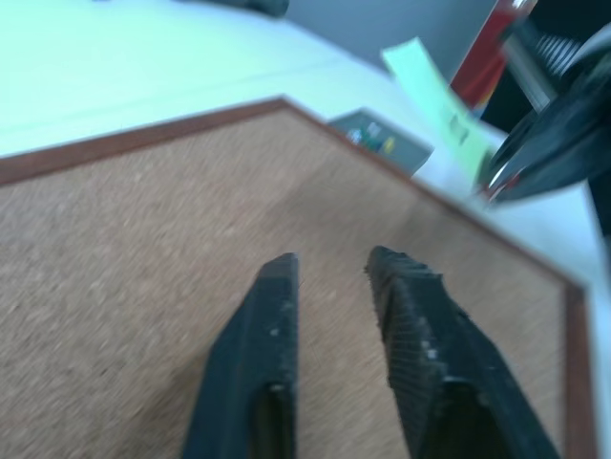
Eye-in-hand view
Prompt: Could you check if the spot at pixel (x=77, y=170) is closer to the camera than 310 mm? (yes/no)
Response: yes

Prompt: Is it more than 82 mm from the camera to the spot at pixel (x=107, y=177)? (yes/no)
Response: yes

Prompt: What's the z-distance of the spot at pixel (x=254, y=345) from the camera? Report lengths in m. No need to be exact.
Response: Maybe 0.06 m.

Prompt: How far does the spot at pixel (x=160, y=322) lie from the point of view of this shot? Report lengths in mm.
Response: Estimated at 130 mm.

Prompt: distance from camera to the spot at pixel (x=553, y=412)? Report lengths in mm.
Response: Roughly 157 mm from the viewpoint.

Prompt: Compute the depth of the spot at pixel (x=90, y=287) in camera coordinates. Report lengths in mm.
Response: I'd say 132 mm.

